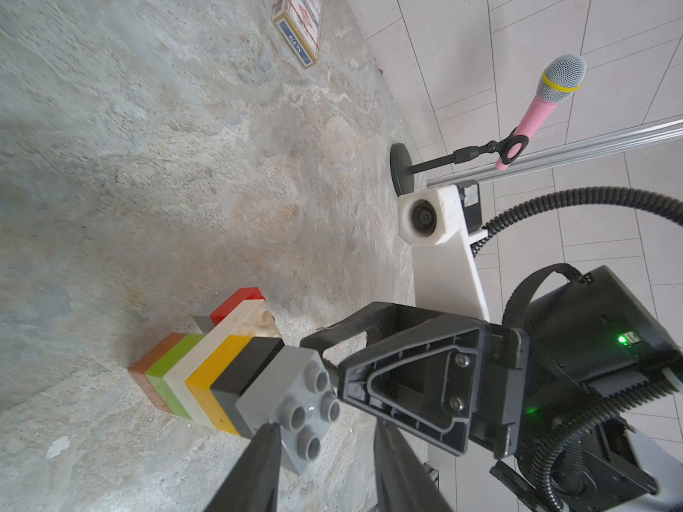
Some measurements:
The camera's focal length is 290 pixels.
Q: Can you tell how far point [113, 226] is from the camera in inches? Answer in a sentence.
A: In camera coordinates, point [113, 226] has a depth of 6.1 in.
Q: How far back from the lens is point [519, 31] in inches? Answer in a sentence.
A: Seen from the camera, point [519, 31] lies at a depth of 19.9 in.
Q: How far back from the lens is point [272, 202] in inches? Answer in a sentence.
A: The depth at point [272, 202] is 10.5 in.
Q: From the camera, how far is point [652, 480] in inches? Answer in a sentence.
A: The z-distance from the camera to point [652, 480] is 8.0 in.
Q: Point [113, 226] is how far from point [652, 480] in inches? Answer in a sentence.
A: A string stretched from point [652, 480] to point [113, 226] would measure 15.1 in.
Q: Camera-to-point [560, 218] range in inches? Answer in a sentence.
A: The photo places point [560, 218] at a depth of 27.9 in.
Q: What's the spatial distance between point [251, 53] and point [519, 31] in inches? Answer in a sentence.
A: The straight-line distance between point [251, 53] and point [519, 31] is 18.9 in.
